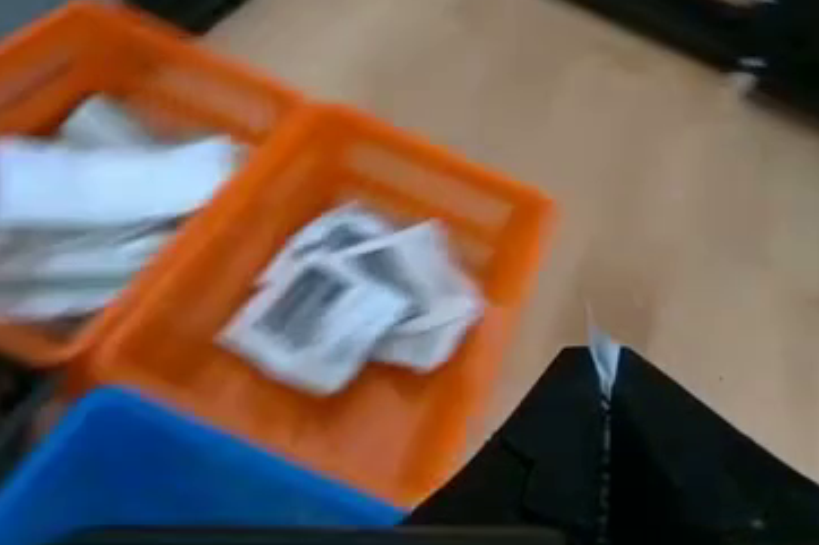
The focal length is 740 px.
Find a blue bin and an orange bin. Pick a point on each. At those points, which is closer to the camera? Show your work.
Blue bin: pixel (132, 466), depth ≈ 22.2 cm
Orange bin: pixel (378, 435), depth ≈ 28.2 cm
Compare the depths: 22.2 < 28.2
Answer: blue bin
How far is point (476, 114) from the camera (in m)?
0.429
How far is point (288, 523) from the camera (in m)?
0.221
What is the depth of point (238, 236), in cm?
27.3
